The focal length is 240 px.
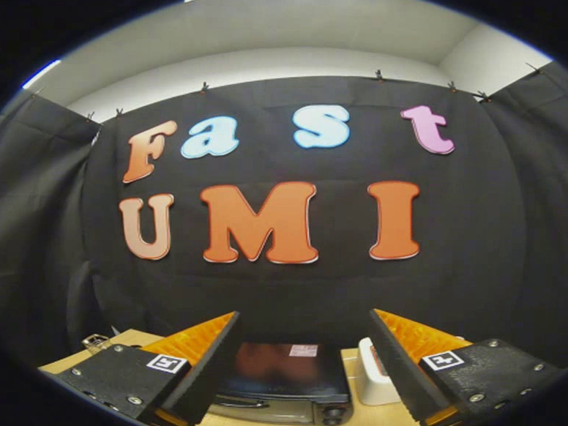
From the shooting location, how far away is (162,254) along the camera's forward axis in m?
0.800

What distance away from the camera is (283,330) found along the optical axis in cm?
69.9

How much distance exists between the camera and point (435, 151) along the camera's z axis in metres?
0.714

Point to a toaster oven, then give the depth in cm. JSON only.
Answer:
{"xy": [285, 383], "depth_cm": 30.8}

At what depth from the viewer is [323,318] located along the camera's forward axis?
68.5 centimetres

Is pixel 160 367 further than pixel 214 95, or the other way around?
pixel 214 95

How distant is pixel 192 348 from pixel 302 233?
63.4cm

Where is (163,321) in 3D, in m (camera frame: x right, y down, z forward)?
(-0.500, 0.483, 0.784)

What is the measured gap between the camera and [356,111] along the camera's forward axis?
76.0 cm

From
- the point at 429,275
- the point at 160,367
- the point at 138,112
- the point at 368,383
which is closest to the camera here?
the point at 160,367

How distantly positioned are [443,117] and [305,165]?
61.4 centimetres

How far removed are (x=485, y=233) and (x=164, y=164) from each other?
124.5 centimetres

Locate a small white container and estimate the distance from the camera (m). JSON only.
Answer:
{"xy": [375, 382], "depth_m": 0.297}

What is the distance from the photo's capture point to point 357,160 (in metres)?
0.733

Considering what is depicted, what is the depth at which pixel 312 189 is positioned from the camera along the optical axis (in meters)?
0.729

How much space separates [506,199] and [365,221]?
63.9 cm

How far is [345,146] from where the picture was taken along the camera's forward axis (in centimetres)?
74.4

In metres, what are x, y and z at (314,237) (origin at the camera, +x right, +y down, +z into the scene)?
(0.091, 0.085, 0.716)

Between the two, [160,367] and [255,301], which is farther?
[255,301]

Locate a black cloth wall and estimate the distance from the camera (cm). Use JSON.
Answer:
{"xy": [490, 252], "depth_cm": 62.8}
